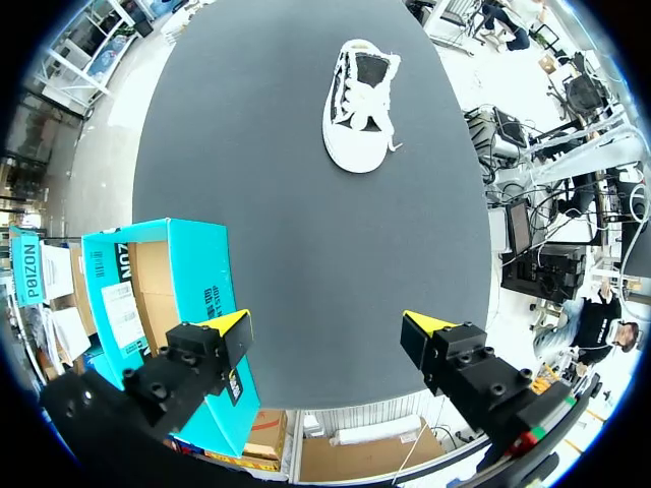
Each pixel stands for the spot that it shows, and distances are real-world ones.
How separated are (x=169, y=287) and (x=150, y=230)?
0.548 feet

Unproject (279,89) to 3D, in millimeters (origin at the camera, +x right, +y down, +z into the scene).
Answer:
(-86, -265, 308)

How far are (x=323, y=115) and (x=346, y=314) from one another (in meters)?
0.32

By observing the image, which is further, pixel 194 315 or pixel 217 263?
pixel 217 263

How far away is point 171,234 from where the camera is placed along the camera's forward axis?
0.553 ft

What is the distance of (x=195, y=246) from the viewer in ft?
0.71

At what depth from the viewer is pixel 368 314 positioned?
12.44 inches

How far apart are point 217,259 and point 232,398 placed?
20.1cm

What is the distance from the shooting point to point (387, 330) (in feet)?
1.04

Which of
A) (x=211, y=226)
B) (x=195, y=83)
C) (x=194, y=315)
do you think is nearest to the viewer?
(x=194, y=315)

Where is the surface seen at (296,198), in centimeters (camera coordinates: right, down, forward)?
(-4.6, -5.9, 31.1)

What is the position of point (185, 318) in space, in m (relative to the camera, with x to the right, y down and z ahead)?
(-0.143, 0.080, 0.171)

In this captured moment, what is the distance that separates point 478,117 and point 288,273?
1.29 metres

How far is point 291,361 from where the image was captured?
0.31 metres

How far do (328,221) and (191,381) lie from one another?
10.92 inches

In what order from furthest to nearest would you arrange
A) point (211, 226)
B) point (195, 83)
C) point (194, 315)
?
point (195, 83) → point (211, 226) → point (194, 315)

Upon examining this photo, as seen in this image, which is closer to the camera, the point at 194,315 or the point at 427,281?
the point at 194,315

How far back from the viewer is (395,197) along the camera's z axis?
31.5 centimetres

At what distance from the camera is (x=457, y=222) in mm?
318

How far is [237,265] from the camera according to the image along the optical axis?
31.0 centimetres

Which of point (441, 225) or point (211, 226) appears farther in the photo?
point (441, 225)

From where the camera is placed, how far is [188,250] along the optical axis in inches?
7.83

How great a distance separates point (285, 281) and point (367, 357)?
18.8 cm
